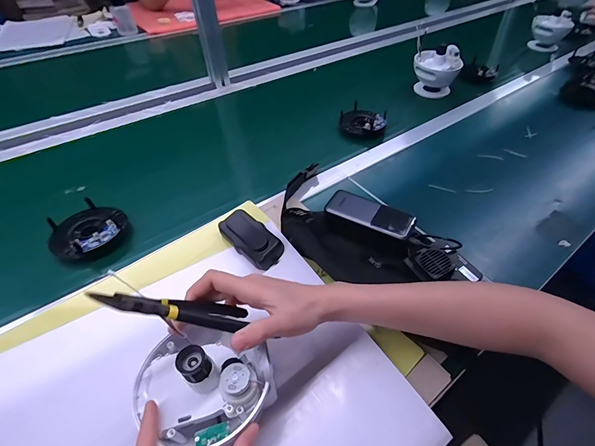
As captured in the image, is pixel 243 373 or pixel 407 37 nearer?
pixel 243 373

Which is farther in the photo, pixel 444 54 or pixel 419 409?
pixel 444 54

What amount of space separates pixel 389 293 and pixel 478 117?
61.7cm

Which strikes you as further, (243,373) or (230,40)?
(230,40)

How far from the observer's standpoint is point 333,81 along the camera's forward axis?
38.24 inches

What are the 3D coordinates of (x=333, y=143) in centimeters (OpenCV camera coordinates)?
(11.6, -24.8, 104.1)

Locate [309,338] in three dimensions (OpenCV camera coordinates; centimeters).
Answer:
(1.6, 14.5, 40.6)

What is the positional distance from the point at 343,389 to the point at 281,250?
20.3cm

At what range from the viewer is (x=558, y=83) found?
0.846m

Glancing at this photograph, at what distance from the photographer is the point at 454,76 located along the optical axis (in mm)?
799

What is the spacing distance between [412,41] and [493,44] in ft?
3.884

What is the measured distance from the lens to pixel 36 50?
3.689ft

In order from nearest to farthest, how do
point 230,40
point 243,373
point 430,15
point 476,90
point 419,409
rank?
point 243,373, point 419,409, point 476,90, point 230,40, point 430,15

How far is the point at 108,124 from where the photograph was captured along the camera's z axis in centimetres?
78.1

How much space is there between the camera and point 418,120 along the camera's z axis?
0.920 meters

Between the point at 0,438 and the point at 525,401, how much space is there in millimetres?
700

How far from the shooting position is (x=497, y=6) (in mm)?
1478

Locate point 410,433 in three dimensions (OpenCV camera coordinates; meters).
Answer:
(0.114, 0.211, 0.315)

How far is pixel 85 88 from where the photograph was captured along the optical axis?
4.733ft

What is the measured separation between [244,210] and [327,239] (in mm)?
137

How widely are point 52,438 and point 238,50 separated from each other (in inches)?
61.29

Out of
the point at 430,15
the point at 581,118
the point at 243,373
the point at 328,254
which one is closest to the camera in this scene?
the point at 243,373

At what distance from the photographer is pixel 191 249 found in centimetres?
49.8
